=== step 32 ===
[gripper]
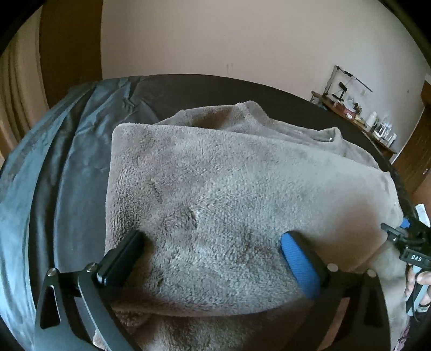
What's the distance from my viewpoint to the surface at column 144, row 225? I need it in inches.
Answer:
3.9 inches.
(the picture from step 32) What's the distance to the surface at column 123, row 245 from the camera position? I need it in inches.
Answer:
3.1 inches.
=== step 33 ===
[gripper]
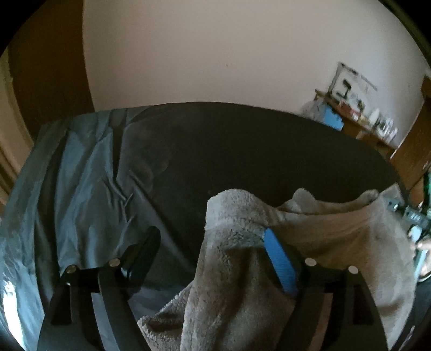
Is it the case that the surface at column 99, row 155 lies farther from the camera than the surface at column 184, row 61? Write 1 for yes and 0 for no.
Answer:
0
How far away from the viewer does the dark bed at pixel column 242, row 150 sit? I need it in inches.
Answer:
9.8 inches.
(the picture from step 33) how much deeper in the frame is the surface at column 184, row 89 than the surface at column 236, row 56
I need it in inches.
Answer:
8.9 inches.
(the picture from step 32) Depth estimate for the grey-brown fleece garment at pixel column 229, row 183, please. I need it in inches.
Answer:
4.4 inches.
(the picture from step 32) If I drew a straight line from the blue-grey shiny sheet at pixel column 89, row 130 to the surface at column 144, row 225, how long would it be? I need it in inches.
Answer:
8.9 inches.
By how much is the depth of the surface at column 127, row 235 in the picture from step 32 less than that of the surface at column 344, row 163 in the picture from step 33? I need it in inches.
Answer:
6.9 inches.
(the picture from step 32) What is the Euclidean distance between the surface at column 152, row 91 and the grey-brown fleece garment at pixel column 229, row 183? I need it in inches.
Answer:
12.5 inches.
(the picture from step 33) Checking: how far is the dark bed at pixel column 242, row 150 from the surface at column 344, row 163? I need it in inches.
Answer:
9.0 inches.
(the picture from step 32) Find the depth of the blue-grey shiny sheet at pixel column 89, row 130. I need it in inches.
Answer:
8.0 inches.
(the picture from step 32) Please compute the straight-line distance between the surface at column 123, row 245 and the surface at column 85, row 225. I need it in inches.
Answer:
3.3 inches.
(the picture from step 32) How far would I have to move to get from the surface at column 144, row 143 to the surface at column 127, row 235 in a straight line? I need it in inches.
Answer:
3.0 inches.
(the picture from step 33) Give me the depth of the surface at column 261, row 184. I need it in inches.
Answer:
8.4 inches.
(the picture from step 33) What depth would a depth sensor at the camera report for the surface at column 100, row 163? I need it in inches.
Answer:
8.0 inches.
